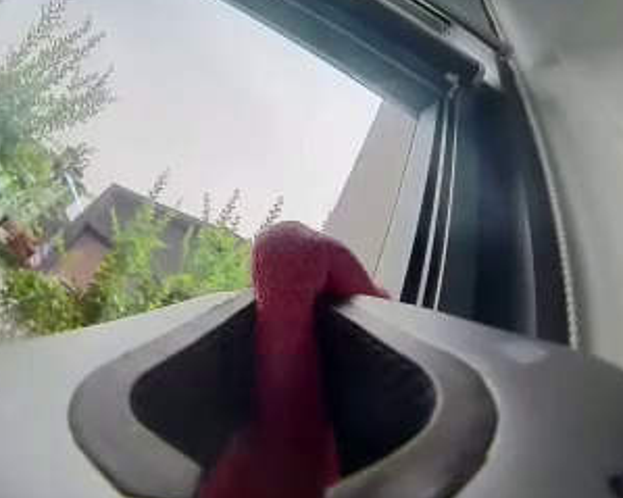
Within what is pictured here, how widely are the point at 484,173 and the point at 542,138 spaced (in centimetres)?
7.7

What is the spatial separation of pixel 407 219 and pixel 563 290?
0.456ft

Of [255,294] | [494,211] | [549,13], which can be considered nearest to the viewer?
[255,294]

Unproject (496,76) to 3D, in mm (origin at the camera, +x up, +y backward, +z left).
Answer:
(208, -338, -250)

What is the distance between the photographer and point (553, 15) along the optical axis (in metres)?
0.298

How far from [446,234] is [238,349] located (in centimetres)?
17.8

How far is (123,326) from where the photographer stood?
0.255 feet

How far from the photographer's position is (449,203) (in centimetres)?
24.1

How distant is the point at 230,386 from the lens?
98mm

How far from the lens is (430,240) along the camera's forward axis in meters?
0.239

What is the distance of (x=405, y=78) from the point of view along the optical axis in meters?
0.364

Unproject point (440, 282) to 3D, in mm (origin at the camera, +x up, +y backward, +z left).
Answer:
(-24, -203, -82)

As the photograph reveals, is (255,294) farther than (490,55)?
No

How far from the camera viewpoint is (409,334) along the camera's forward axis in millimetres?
82

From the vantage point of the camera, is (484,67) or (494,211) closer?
(494,211)

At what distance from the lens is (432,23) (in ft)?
1.111

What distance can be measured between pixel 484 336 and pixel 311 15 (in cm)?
40.3

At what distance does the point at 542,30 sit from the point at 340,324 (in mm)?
493

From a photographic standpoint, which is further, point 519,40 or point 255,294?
point 519,40

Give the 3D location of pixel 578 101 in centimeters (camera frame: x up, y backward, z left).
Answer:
(11.8, -22.7, -25.7)

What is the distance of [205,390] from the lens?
0.281 feet

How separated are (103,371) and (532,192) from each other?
0.908 feet

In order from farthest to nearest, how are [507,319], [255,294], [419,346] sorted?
[507,319] > [255,294] > [419,346]
